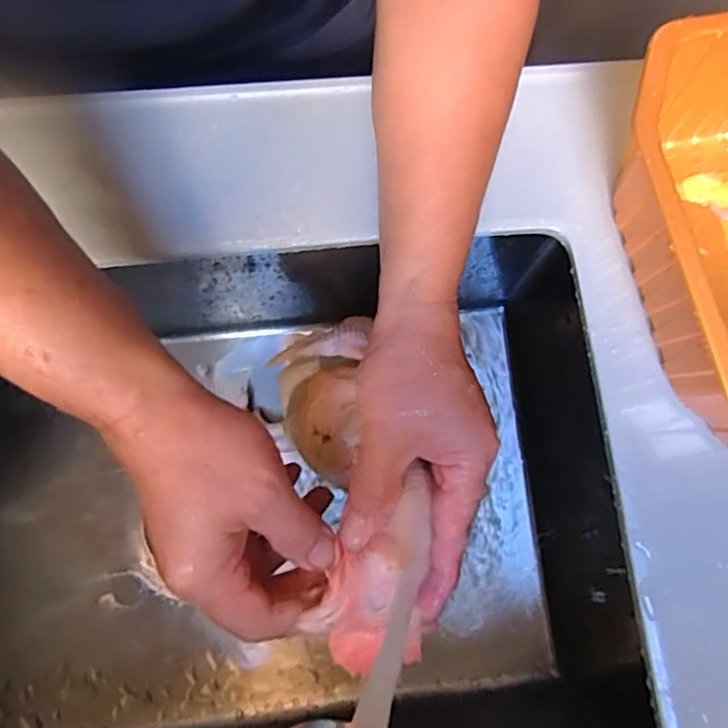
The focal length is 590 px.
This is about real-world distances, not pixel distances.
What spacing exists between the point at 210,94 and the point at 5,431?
0.389 m

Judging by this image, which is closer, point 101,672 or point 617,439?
point 617,439

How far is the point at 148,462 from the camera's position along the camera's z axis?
302 millimetres

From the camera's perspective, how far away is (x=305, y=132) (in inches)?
15.94

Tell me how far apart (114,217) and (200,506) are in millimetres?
212

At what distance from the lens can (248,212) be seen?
398mm

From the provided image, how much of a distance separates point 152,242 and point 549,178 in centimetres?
27.3

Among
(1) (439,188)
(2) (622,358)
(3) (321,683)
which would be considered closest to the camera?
(1) (439,188)

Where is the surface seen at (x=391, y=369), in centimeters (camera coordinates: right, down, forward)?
(1.6, -0.1, 32.0)

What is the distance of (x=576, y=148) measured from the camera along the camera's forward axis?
38.4 centimetres

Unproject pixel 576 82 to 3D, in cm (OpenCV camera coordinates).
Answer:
(15.4, -20.4, 38.1)

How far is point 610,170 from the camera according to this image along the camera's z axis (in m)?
0.381

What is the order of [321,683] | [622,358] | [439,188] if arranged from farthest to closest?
[321,683]
[622,358]
[439,188]

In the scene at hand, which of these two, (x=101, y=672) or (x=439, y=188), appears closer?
(x=439, y=188)

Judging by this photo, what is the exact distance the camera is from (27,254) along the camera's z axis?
0.284 meters

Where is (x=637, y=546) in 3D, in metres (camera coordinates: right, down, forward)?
(0.163, 0.103, 0.364)

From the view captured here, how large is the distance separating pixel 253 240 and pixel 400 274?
123 mm

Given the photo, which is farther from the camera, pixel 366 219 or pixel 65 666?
pixel 65 666

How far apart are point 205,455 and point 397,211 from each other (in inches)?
6.20

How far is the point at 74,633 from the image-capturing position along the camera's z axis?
0.602 meters

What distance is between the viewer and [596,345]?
37.7 cm

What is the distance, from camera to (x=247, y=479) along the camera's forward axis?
303 millimetres

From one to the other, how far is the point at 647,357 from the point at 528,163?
6.04 inches
